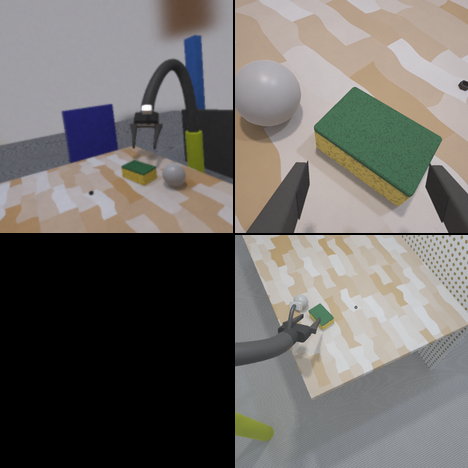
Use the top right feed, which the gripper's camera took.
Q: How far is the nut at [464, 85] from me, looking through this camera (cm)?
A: 28.4 cm from the camera.
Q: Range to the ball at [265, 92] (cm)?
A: 18.5 cm from the camera.
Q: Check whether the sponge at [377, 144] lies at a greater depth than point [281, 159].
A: no
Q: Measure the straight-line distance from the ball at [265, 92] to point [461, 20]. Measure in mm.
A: Around 385 mm, point to point.
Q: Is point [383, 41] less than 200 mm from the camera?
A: no
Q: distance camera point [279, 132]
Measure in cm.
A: 22.9 cm.
